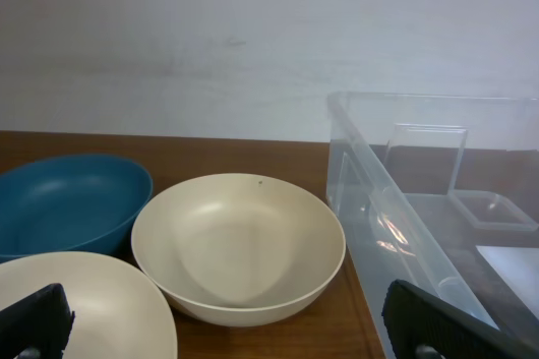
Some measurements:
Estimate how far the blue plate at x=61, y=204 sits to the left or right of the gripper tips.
Left by 220 mm
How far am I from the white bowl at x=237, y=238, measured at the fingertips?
279 mm
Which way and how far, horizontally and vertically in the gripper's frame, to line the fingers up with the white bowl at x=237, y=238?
Right by 7 mm; down by 147 mm
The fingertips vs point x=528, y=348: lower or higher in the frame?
Higher
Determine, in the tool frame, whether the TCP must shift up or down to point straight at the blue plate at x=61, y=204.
Down
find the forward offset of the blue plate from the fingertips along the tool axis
299 mm
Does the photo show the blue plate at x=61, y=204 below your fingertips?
No
